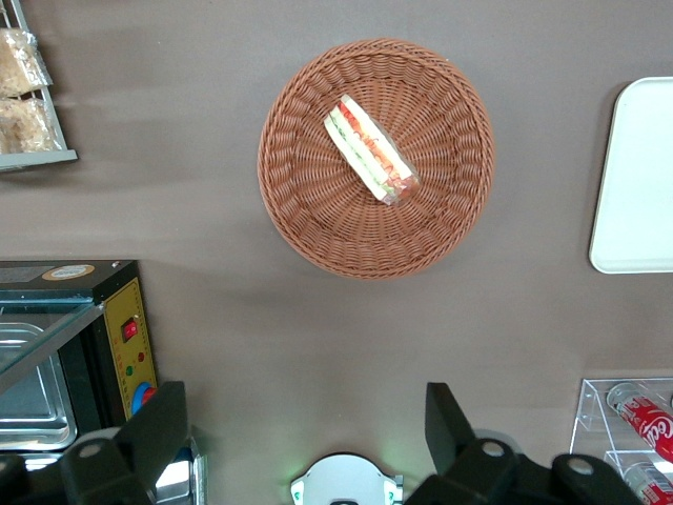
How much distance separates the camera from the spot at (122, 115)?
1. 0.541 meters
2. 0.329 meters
1. 0.541 meters
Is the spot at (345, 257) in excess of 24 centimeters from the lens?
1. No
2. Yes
2. Yes
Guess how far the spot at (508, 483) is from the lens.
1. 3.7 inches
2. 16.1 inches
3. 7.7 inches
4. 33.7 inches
1. 3.7 inches
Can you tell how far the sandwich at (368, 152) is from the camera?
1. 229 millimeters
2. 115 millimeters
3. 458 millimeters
3. 458 millimeters
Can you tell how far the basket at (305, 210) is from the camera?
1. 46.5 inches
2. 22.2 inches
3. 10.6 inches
2. 22.2 inches
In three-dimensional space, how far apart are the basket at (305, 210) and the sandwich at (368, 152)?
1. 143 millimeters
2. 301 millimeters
1. 143 millimeters
